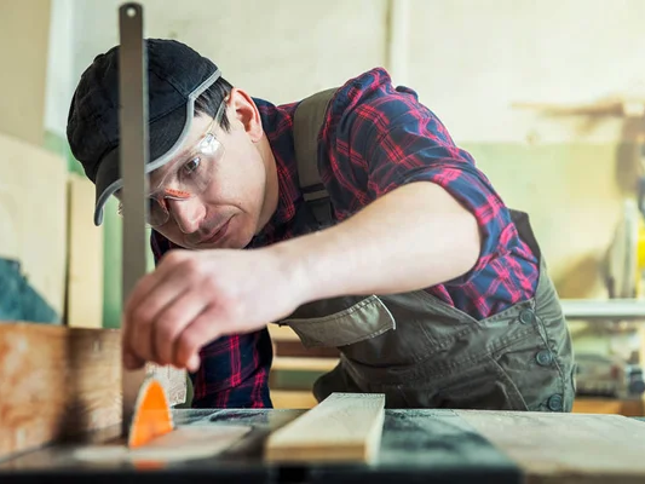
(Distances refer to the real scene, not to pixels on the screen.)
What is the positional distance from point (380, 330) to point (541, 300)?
0.36 metres

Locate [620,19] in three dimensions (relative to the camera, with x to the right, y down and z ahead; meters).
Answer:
(1.27, -0.95, 2.96)

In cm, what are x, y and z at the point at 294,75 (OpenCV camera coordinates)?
(-11, -64, 268)

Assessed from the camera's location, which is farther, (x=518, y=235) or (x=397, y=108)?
(x=518, y=235)

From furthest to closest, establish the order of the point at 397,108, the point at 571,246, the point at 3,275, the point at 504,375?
the point at 571,246, the point at 3,275, the point at 504,375, the point at 397,108

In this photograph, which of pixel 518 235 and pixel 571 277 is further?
pixel 571 277

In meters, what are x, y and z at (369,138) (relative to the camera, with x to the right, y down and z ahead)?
(0.08, -0.18, 1.19)

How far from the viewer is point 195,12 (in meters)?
2.46

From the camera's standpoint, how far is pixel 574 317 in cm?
272

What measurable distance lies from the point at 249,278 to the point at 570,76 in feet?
8.73

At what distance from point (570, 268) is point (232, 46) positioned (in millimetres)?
1662

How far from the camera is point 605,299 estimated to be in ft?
9.48

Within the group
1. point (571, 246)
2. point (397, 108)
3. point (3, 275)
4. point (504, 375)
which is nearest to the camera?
point (397, 108)

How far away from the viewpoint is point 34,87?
2836 millimetres

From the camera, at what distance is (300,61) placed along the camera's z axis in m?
2.76

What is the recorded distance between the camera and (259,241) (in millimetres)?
1532

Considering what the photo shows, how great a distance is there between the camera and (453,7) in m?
2.96

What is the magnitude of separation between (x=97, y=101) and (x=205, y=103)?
20cm

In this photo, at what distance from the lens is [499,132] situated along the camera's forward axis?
298 centimetres

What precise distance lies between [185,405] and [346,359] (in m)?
0.83

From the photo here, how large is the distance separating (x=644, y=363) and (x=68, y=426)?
2.56 meters

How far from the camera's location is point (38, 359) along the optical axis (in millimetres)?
795
